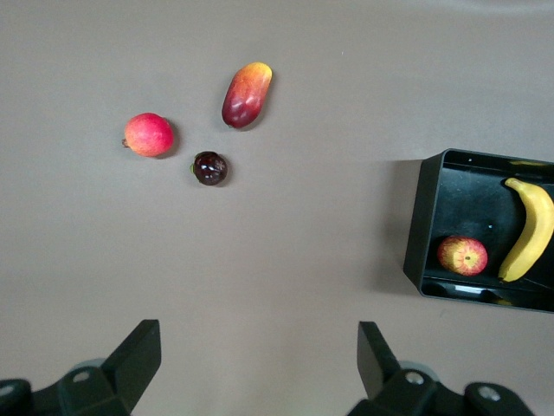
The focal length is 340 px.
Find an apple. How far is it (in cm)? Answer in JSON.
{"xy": [460, 256], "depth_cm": 57.0}
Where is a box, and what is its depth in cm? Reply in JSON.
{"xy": [419, 234], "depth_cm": 57.7}
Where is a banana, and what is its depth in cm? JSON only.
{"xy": [530, 230], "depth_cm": 59.6}
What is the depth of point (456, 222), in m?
0.632
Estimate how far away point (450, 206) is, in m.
0.629
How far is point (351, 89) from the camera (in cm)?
61.4
